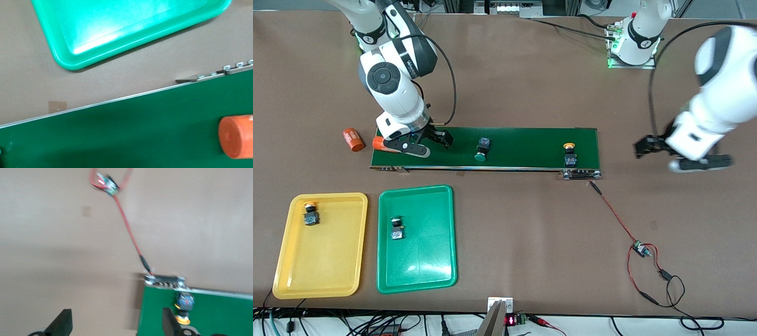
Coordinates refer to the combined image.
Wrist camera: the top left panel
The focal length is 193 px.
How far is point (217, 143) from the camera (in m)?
0.23
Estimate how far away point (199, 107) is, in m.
0.22
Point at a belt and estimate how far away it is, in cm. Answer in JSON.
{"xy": [76, 159], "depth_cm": 24.1}
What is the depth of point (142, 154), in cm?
23.6
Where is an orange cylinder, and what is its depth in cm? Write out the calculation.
Pixel: (241, 136)
Opposite edges: (239, 115), (239, 158)
Size in pixels = 158 - 115 = 43 px
True size ≈ 4.5 cm
Depth = focal length × true size / size in pixels = 193 × 4.5 / 43 = 20.2 cm
